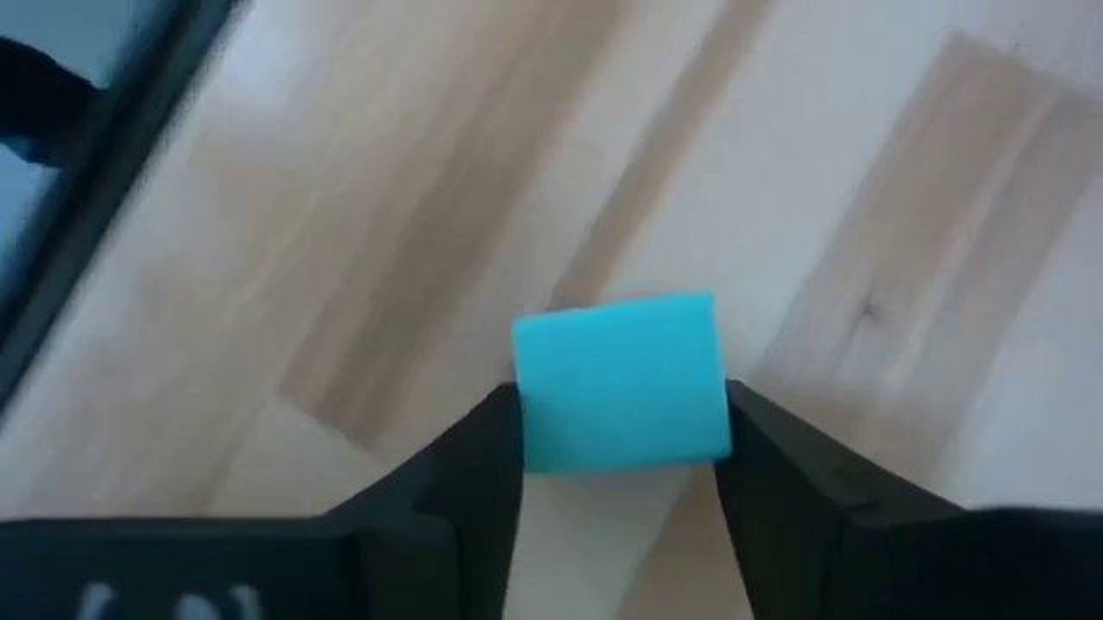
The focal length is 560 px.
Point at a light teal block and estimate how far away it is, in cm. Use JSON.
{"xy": [617, 362], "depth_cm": 9.5}
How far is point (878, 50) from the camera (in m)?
0.119
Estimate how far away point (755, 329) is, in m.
0.119
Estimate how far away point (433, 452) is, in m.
0.075
